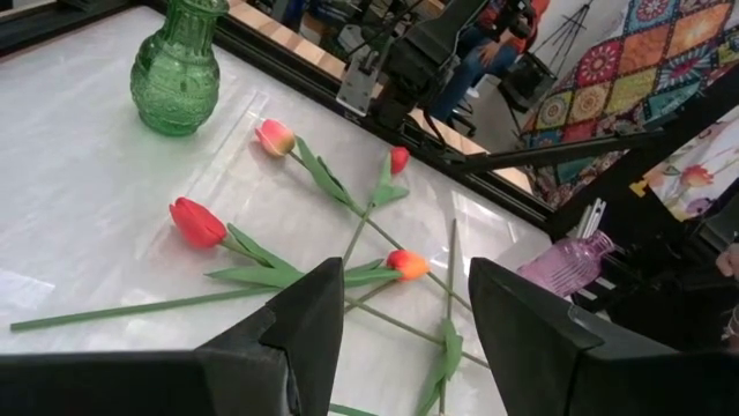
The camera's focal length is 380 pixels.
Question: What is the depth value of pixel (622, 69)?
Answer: approx. 2776 millimeters

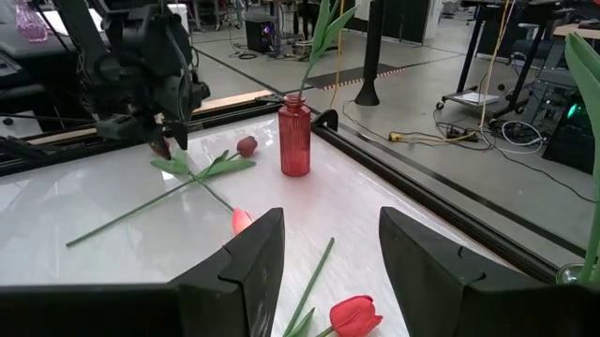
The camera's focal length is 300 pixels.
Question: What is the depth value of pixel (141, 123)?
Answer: approx. 431 millimeters

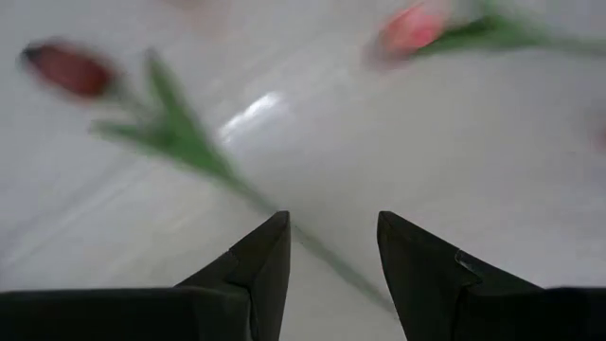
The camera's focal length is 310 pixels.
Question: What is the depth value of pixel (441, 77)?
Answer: approx. 250 millimeters

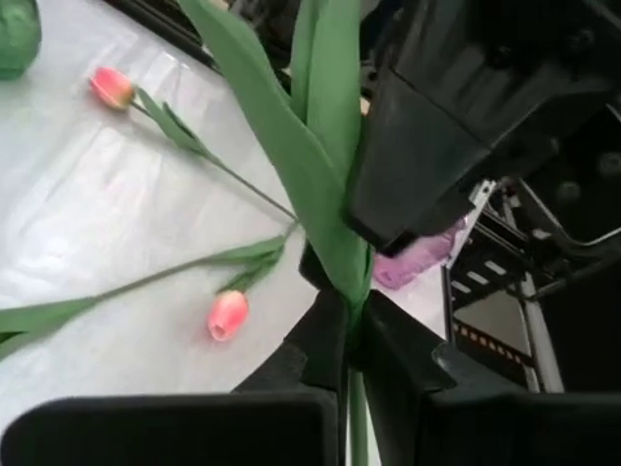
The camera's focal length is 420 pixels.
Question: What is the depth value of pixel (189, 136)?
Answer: approx. 476 millimeters

